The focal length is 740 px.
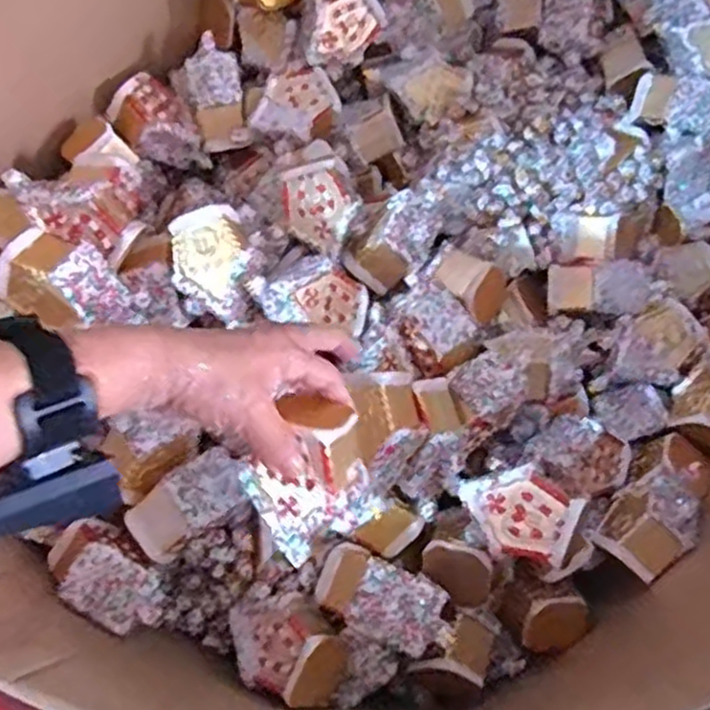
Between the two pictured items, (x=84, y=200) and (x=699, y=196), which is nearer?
(x=84, y=200)

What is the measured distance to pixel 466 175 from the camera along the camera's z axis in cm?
69.5

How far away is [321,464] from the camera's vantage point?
41.9 centimetres

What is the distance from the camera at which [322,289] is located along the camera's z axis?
570mm

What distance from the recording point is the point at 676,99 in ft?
2.31

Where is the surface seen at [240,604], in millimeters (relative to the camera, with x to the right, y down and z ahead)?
(-86, 188, 555)

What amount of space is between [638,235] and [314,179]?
1.141 ft

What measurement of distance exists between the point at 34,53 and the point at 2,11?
0.153 feet

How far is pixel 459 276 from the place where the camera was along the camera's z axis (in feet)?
2.10

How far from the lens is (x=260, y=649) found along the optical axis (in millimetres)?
521

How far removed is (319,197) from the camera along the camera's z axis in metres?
0.61

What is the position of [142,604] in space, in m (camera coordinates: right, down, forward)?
(-0.148, 0.174, 0.514)

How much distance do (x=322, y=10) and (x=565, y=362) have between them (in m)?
0.38

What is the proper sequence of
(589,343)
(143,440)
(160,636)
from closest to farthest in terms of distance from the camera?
1. (143,440)
2. (160,636)
3. (589,343)

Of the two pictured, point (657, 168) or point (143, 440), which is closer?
point (143, 440)

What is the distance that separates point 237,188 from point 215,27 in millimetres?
185

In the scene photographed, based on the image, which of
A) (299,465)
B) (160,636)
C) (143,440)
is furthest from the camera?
(160,636)

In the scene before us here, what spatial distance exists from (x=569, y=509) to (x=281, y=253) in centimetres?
31.1

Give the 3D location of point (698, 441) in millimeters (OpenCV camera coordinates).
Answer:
(293, 74, 630)

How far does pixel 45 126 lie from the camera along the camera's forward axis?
2.085ft

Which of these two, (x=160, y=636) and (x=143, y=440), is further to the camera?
(x=160, y=636)

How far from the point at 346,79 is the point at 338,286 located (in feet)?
0.95

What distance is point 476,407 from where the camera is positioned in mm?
562
